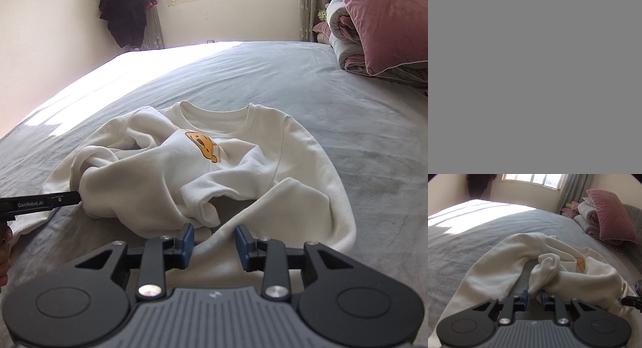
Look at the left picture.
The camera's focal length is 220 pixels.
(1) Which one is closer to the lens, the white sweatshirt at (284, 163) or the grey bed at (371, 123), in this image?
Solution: Looks like the white sweatshirt.
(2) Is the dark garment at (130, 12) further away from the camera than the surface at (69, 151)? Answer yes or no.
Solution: Yes.
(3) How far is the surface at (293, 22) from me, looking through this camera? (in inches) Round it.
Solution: About 68 in.
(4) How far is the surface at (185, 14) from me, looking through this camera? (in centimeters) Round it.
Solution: Maybe 198 cm.
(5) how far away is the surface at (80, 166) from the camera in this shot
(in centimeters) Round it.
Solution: 25 cm.
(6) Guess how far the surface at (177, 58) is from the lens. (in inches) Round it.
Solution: 38 in.
